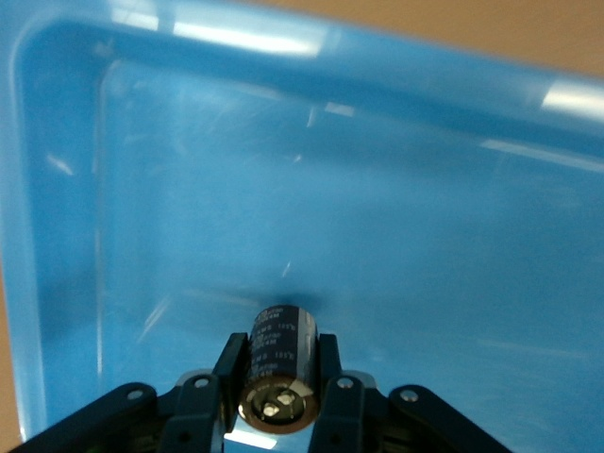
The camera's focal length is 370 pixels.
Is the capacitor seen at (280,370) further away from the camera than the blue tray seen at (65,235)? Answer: No.
